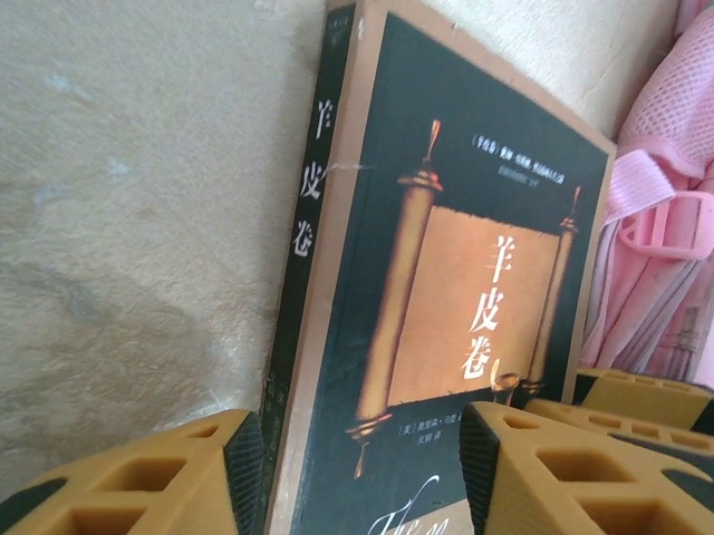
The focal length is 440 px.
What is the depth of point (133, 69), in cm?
7.7
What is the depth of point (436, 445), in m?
0.137
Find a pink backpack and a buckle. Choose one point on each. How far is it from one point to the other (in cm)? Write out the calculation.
Pink backpack: at (650, 309), depth ≈ 20.9 cm
Buckle: at (675, 229), depth ≈ 21.2 cm
Offset in the image plane ≈ 4.2 cm
Depth offset = 21.2 − 20.9 = 0.3 cm
Distance = √(offset in the image plane² + depth offset²) = √(4.2² + 0.3²) = 4.2 cm
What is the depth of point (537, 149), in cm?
14.0
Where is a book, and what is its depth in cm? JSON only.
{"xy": [452, 184], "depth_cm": 11.6}
